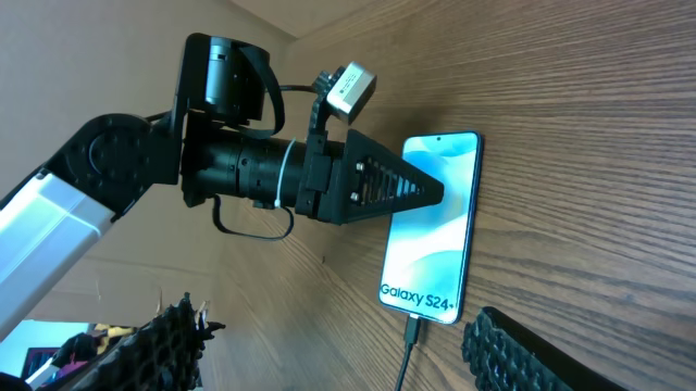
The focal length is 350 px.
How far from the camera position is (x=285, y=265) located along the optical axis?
0.557m

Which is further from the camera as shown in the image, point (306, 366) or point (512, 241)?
point (306, 366)

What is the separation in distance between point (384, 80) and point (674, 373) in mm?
372

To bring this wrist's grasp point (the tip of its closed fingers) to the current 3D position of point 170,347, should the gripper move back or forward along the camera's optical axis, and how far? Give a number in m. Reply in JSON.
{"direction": "back", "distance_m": 0.019}

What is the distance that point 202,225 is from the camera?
0.840 meters

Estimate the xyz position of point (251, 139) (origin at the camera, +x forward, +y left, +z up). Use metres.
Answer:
(0.282, 0.075, 0.044)

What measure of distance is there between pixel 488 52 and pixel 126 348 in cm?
33.5

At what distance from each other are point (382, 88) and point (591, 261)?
0.308 meters

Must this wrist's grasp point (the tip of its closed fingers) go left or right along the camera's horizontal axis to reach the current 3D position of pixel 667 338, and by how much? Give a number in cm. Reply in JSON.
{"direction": "right", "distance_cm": 15.8}

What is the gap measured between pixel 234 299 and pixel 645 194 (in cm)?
70.0

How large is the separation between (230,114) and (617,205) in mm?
263

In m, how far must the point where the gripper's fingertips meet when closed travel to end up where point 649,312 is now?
0.180

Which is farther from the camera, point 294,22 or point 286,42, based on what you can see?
point 286,42

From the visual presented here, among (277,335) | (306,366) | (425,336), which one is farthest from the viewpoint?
(277,335)

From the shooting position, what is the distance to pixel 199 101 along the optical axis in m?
0.264

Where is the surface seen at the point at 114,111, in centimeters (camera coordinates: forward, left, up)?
(68.9, 45.4, 16.3)

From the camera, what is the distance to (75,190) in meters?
0.240

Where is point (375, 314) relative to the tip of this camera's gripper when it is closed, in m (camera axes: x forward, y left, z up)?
(0.258, -0.031, -0.086)

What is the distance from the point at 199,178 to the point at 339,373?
0.254m

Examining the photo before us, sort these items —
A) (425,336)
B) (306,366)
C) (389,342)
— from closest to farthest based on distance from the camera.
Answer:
1. (425,336)
2. (389,342)
3. (306,366)

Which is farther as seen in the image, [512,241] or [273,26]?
[273,26]

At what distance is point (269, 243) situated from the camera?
0.636 meters

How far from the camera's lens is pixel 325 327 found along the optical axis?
421 millimetres

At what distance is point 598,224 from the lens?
0.208 m

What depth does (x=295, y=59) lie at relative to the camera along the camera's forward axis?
2.510 feet

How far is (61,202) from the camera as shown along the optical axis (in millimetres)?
236

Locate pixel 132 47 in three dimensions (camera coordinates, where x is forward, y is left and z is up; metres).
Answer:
(0.681, 0.415, 0.286)
